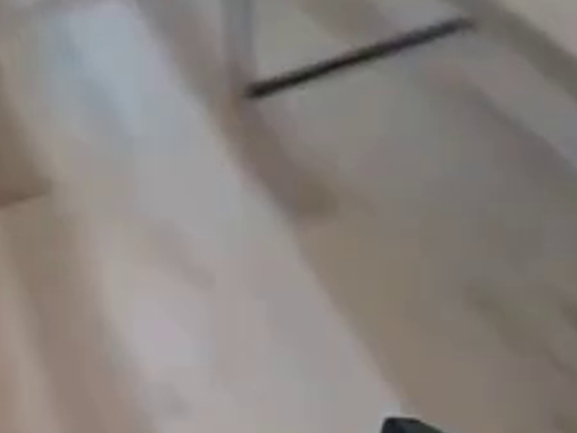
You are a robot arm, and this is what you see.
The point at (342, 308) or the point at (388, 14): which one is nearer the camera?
point at (342, 308)

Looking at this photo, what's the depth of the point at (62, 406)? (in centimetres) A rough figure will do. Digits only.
33

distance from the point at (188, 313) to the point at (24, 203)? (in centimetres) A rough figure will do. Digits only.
13

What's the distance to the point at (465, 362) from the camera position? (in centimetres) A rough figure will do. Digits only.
35

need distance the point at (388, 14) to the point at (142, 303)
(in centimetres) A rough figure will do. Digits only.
28

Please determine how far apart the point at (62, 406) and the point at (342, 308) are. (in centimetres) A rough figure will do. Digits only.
13

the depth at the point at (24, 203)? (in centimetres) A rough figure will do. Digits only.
44

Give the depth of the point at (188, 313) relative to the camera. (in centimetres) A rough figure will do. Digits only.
37

